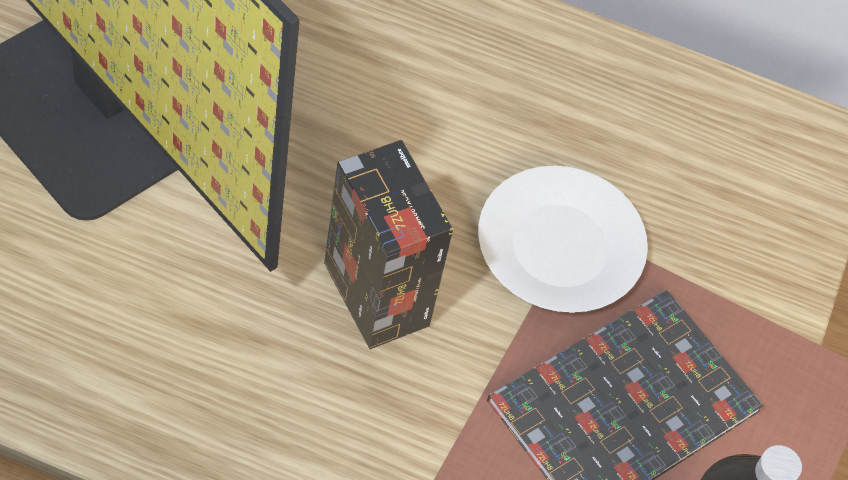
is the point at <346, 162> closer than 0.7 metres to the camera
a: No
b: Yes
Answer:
a
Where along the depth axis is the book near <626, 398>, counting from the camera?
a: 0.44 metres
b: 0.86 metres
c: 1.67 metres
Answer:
c
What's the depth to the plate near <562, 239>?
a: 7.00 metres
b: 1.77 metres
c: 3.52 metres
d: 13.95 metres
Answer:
b
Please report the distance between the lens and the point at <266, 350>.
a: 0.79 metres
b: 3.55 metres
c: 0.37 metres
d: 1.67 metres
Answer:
d
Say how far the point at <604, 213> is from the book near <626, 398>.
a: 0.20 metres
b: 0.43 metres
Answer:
a
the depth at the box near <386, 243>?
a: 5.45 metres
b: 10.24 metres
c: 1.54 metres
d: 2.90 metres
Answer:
c
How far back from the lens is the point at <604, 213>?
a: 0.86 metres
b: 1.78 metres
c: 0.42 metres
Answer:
b
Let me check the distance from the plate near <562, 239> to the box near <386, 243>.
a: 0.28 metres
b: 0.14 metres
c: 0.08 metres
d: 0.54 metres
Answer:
a
